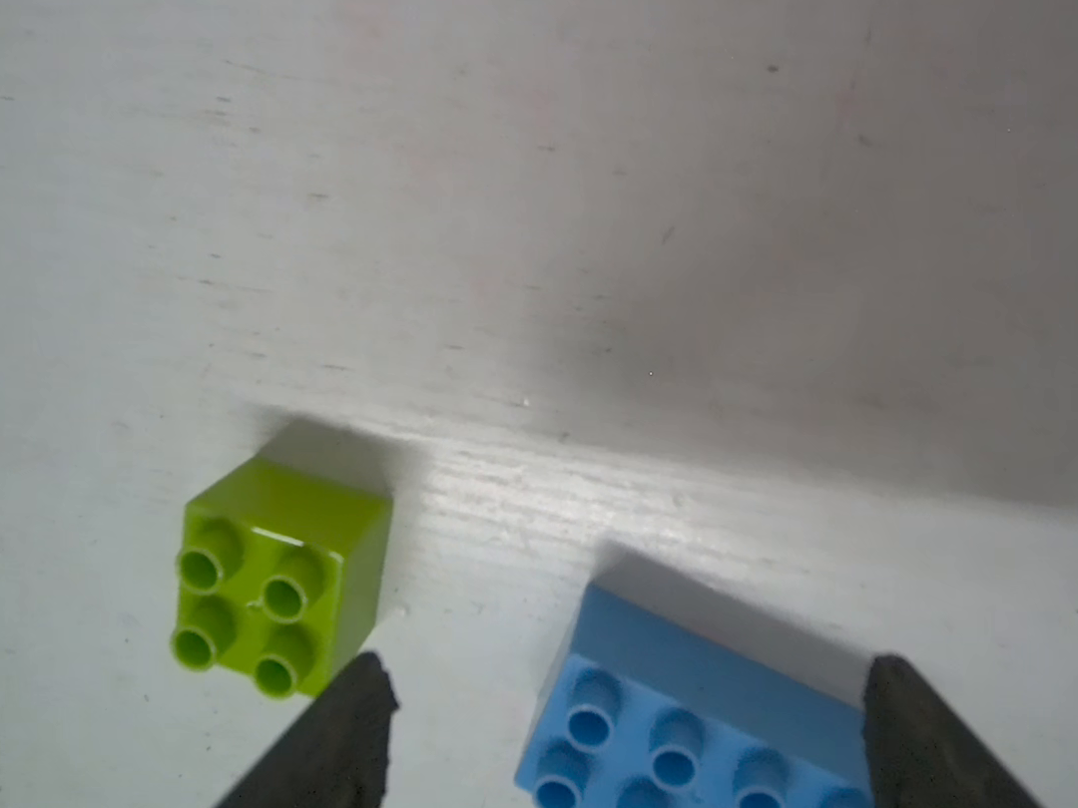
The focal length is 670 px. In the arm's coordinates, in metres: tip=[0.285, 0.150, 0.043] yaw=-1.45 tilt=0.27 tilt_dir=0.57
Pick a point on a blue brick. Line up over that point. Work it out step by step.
Blue brick: pixel (688, 750)
Going straight down, the gripper lands at: (638, 537)
Offset right in the picture ~ 0.011 m
Offset up in the picture ~ -0.026 m
Picture right, in the arm's axes = (cos(yaw), sin(yaw)) = (cos(-1.45), sin(-1.45)) = (0.121, -0.993)
Picture up, in the arm's axes = (-sin(yaw), cos(yaw)) = (0.993, 0.121)
Move = offset right * picture right + offset up * picture up = 0.011 * (0.121, -0.993) + (-0.026) * (0.993, 0.121) = (-0.024, -0.014) m
Goal = tip + move = (0.285, 0.150) + (-0.024, -0.014) = (0.261, 0.136) m
Length of the move = sqrt((-0.024)**2 + (-0.014)**2) = 0.028 m
Lined up to begin with (within 0.02 m)? 0.028 >= 0.02, so no
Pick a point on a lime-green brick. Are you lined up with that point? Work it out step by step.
Lime-green brick: pixel (282, 555)
Going straight down, the gripper lands at: (638, 537)
Offset right in the picture ~ -0.063 m
Offset up in the picture ~ 0.004 m
Picture right, in the arm's axes = (cos(yaw), sin(yaw)) = (cos(-1.45), sin(-1.45)) = (0.121, -0.993)
Picture up, in the arm's axes = (-sin(yaw), cos(yaw)) = (0.993, 0.121)
Move = offset right * picture right + offset up * picture up = -0.063 * (0.121, -0.993) + 0.004 * (0.993, 0.121) = (-0.004, 0.063) m
Goal = tip + move = (0.285, 0.150) + (-0.004, 0.063) = (0.281, 0.213) m
Length of the move = sqrt((-0.004)**2 + 0.063**2) = 0.063 m
Lined up (within 0.02 m)? 0.063 >= 0.02, so no
